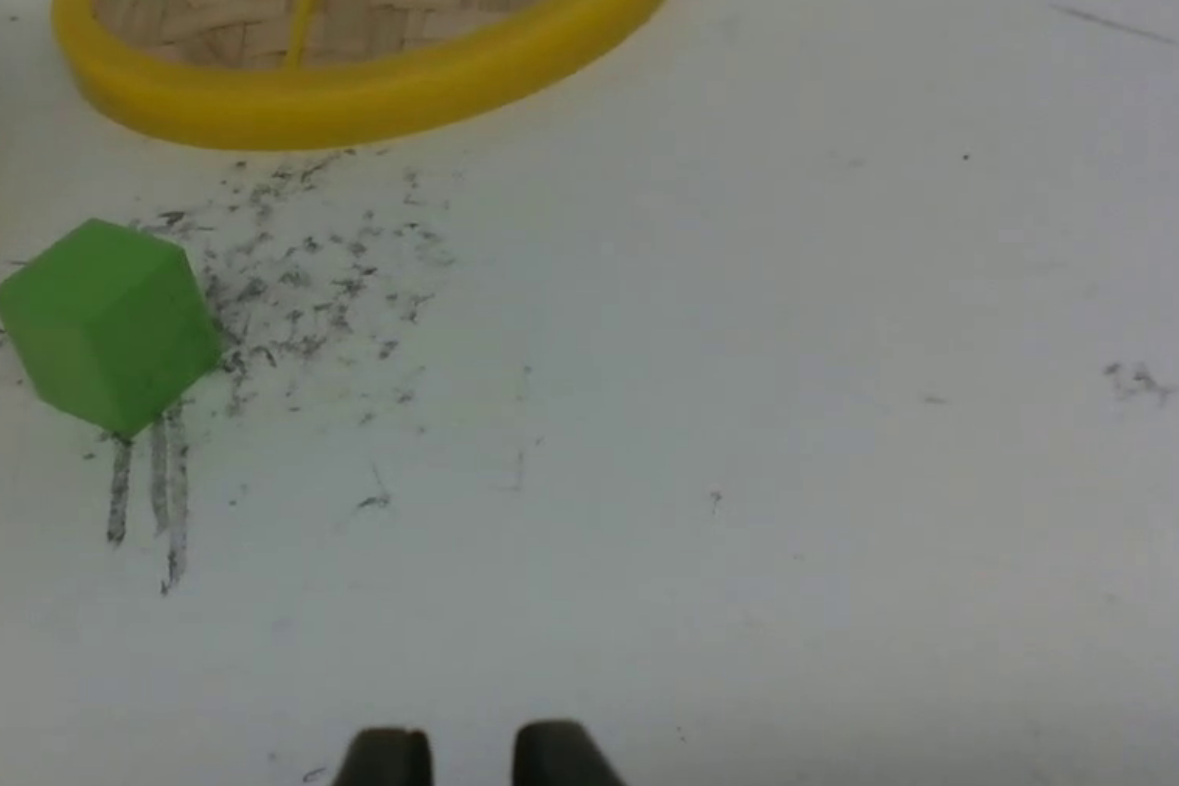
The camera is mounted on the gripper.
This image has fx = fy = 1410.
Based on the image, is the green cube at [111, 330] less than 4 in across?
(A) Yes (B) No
A
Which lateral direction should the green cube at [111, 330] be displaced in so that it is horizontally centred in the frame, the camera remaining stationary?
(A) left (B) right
B
